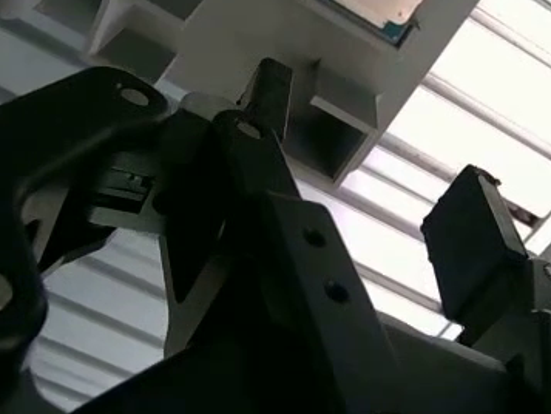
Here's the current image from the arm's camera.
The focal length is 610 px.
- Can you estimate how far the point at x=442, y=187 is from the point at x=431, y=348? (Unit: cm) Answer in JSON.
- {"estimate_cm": 25.3}
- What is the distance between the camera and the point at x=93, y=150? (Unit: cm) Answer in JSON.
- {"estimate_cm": 9.3}
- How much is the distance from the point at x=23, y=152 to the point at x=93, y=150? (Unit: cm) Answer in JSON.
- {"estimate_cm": 1.1}
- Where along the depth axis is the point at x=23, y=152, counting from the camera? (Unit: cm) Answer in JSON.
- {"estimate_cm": 8.5}
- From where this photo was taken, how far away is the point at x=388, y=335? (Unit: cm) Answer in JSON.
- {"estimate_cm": 7.6}
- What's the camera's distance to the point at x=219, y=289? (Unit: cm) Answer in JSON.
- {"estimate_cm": 9.6}
